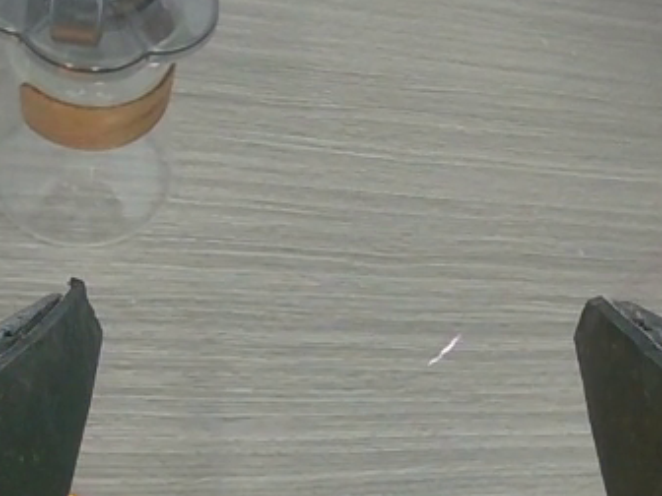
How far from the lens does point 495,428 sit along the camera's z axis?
1.401ft

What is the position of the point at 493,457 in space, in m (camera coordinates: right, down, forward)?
(0.080, 0.103, 0.420)

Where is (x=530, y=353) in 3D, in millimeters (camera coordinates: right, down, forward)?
(107, 56, 452)

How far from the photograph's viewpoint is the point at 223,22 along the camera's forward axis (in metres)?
0.50

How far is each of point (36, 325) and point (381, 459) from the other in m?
0.30

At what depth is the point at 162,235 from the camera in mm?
426

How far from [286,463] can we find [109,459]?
0.08 meters

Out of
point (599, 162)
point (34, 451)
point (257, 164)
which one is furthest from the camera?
point (599, 162)

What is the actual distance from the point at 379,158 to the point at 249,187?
7.9cm

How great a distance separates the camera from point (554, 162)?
517 millimetres

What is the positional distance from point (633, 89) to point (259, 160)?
27.2 cm

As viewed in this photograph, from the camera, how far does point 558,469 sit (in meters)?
0.43

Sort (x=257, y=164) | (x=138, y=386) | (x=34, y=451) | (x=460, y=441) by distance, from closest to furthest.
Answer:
(x=34, y=451) < (x=138, y=386) < (x=460, y=441) < (x=257, y=164)

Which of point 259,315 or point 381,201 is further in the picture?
point 381,201

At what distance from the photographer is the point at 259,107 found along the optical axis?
1.559ft

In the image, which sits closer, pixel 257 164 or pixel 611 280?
pixel 257 164

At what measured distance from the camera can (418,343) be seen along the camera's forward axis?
43.7cm

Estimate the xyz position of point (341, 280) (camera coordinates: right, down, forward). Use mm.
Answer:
(6, 16, 441)

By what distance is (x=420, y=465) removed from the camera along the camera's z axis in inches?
16.06

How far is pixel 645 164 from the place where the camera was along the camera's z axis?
0.54 m

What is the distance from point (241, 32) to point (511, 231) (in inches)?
7.66

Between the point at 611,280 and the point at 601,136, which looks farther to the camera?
the point at 601,136

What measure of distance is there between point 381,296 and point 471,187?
95mm
